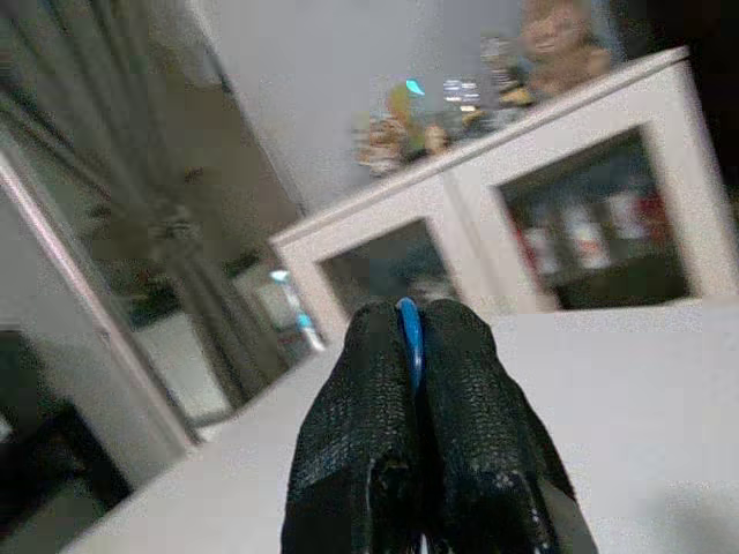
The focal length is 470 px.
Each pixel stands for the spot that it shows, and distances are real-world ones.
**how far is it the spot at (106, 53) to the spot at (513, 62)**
Roughly 101.5 centimetres

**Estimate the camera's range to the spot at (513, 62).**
Roughly 101.7 centimetres

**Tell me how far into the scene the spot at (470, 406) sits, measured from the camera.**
Roughly 6.3 centimetres

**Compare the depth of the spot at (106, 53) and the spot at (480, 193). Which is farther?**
The spot at (106, 53)

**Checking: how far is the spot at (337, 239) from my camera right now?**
Roughly 90.8 centimetres

